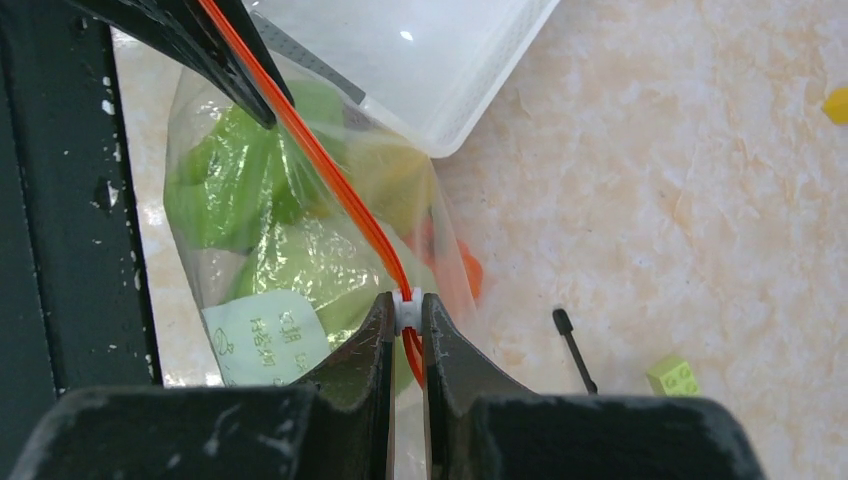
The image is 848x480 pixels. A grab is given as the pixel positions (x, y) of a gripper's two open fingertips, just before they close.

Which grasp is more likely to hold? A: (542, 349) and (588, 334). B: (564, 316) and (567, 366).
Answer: A

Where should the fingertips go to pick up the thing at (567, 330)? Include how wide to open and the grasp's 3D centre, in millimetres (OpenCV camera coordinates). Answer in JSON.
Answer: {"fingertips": [[550, 346], [580, 337]], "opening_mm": 29, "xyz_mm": [123, 86, 375]}

